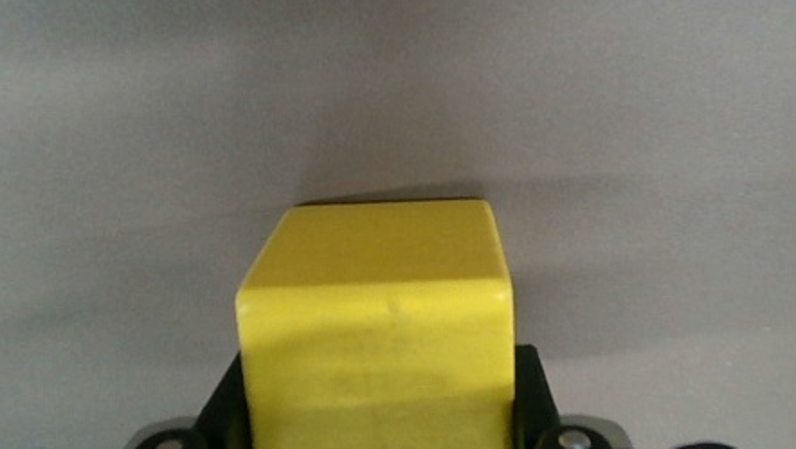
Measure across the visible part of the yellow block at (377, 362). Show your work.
True size ~ 4.8 cm
Edges: (244, 367), (512, 357)
Size in the image = sqrt((512 - 244)**2 + (367 - 357)**2) = 268 px
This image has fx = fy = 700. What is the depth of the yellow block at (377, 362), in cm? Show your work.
Depth = focal length * true size / size in the image = 700 * 4.8 / 268 = 12.5 cm
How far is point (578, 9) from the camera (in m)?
0.150
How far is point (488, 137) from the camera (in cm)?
15.9
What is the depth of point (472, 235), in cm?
14.2
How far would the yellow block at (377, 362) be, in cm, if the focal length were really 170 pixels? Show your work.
Depth = focal length * true size / size in the image = 170 * 4.8 / 268 = 3.0 cm
